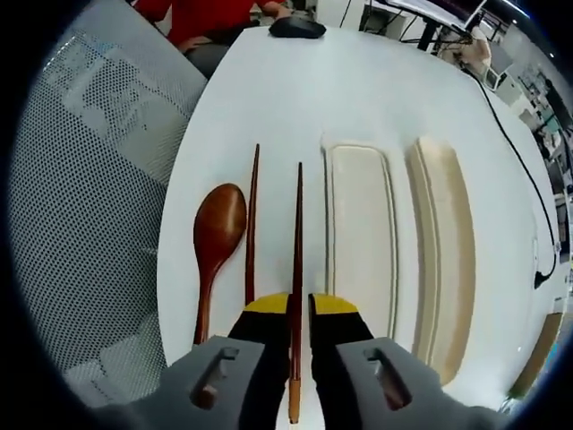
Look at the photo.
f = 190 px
[request] Is the spot at <376, 214> more in the foreground than the spot at <235, 317>?
A: No
B: Yes
[reply] A: No
[request] how far away is the spot at <348, 229> from the camera in this shot
A: 251 millimeters
B: 137 millimeters
[reply] B: 137 millimeters
[request] How far does the spot at <376, 214> sit from the spot at <424, 163>?
A: 35 millimeters
B: 69 millimeters
[reply] B: 69 millimeters
[request] i need the depth for the spot at <380, 285>
A: 74 millimeters
B: 125 millimeters
C: 361 millimeters
D: 212 millimeters
[reply] B: 125 millimeters
[request] For this image, determine the depth of the spot at <215, 249>.
A: 87 millimeters
B: 247 millimeters
C: 174 millimeters
D: 123 millimeters
[reply] D: 123 millimeters
